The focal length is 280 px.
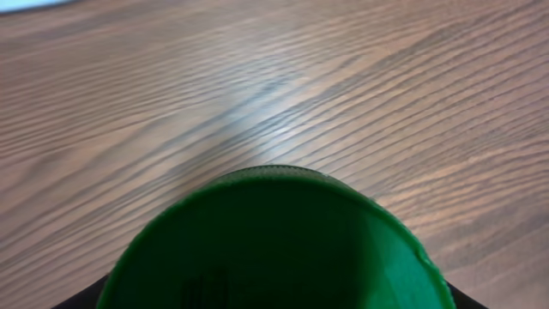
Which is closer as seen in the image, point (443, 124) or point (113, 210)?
point (113, 210)

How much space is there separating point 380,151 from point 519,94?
0.147 meters

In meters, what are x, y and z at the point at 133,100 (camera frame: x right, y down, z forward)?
(-0.112, -0.043, 0.218)

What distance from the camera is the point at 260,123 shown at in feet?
0.752

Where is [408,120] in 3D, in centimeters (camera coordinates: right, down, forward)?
(11.7, -3.0, 24.4)

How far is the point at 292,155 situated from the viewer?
23.2 centimetres

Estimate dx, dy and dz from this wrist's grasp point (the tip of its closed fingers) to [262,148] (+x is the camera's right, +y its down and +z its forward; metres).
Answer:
(-0.009, -0.039, 0.134)

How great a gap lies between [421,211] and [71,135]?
29.6 cm

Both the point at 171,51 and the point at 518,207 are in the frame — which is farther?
the point at 518,207

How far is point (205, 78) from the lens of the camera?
22.4 centimetres

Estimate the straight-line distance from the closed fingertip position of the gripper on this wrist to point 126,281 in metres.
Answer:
0.047

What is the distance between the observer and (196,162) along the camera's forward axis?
0.223 metres

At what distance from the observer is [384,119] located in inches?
9.52

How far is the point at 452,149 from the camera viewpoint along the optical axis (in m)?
0.249

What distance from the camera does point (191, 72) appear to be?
0.732 feet

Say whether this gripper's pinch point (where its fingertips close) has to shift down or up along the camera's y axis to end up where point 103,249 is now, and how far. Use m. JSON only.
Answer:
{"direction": "down", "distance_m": 0.040}

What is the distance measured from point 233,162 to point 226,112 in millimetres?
41

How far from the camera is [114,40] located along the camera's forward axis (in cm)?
21.7

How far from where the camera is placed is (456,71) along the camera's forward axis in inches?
9.84

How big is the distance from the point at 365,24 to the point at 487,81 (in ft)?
0.414

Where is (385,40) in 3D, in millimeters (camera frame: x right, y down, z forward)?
(96, -100, 242)

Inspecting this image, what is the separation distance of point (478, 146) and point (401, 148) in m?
0.075

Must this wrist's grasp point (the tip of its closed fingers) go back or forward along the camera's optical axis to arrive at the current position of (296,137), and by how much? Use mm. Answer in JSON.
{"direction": "forward", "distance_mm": 137}

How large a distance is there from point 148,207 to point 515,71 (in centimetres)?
34.6
